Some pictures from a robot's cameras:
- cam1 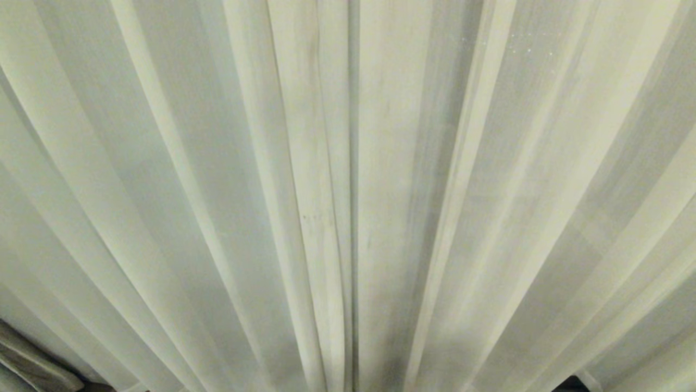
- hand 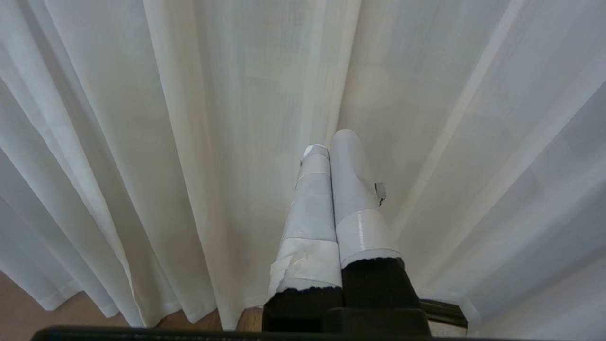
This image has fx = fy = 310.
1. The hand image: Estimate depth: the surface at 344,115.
516 millimetres
